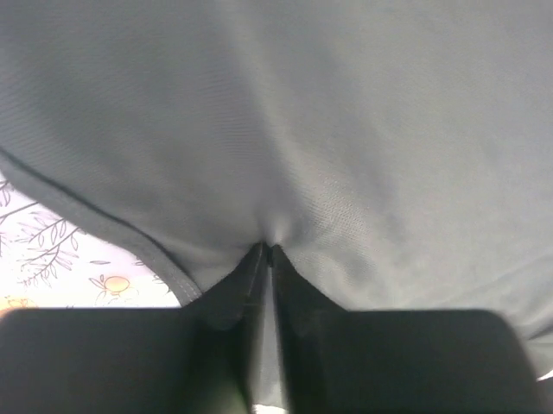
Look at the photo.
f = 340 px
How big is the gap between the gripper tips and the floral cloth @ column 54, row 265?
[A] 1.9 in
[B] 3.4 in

B

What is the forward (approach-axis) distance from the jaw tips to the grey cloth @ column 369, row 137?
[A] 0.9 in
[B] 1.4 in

A

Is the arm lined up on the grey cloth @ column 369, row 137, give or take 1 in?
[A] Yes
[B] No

B

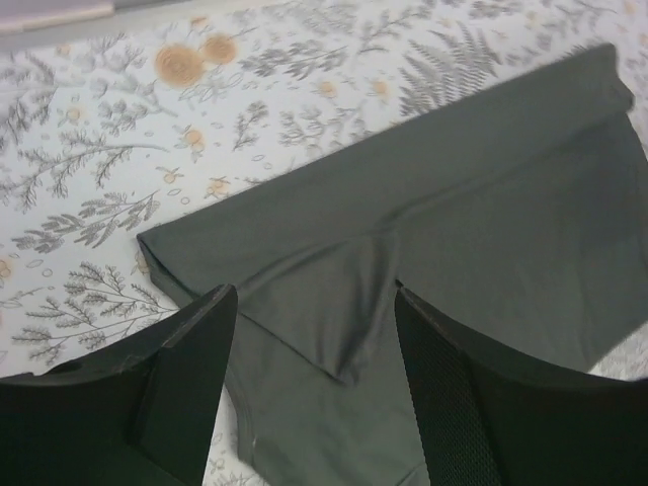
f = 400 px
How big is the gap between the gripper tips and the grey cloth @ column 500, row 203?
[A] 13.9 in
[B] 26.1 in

A

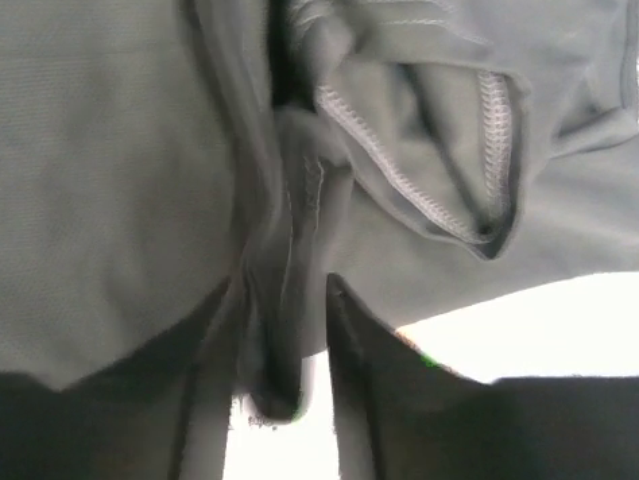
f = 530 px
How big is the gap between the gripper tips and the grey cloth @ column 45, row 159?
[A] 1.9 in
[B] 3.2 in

B

